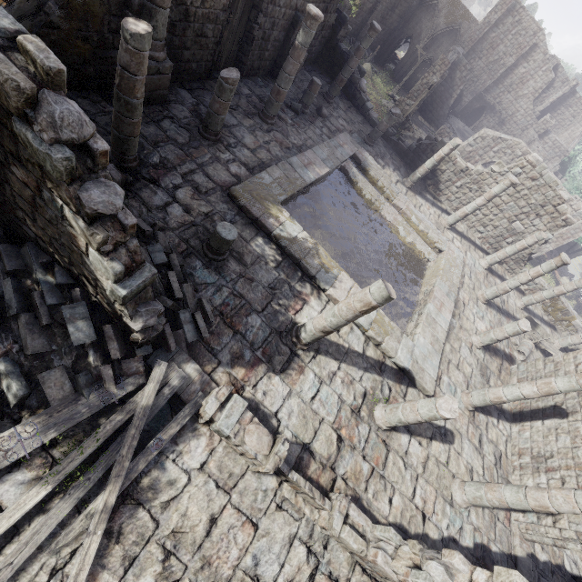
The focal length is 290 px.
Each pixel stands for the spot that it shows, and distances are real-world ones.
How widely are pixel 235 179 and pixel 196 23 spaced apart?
5005 mm

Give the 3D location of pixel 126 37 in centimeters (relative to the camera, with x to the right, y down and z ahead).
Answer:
(-308, -475, 545)

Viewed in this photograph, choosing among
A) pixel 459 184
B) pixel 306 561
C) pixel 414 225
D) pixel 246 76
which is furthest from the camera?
pixel 459 184

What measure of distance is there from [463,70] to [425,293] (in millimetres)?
32048

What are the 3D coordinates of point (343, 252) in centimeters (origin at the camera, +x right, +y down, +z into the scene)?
(210, -155, 1170)

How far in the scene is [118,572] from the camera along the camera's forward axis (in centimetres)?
455

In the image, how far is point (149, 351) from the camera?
588 cm

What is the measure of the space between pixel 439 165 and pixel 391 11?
105ft

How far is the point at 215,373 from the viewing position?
664 cm

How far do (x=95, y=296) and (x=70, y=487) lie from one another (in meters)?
3.14

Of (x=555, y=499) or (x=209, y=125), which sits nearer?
(x=555, y=499)

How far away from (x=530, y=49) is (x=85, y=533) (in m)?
54.6

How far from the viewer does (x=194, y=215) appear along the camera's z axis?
840 cm

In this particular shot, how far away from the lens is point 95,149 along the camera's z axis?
3580 mm

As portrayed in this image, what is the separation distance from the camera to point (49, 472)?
4547 mm

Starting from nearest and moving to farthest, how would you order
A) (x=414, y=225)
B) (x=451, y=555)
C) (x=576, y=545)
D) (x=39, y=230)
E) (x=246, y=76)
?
1. (x=39, y=230)
2. (x=451, y=555)
3. (x=576, y=545)
4. (x=246, y=76)
5. (x=414, y=225)

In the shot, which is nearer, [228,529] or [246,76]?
[228,529]

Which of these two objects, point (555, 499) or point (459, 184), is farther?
point (459, 184)

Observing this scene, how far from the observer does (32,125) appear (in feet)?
10.3

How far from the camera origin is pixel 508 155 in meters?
25.8

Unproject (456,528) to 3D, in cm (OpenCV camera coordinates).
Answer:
(472, 680, 832)

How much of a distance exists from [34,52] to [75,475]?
589 cm

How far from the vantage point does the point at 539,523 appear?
926 centimetres
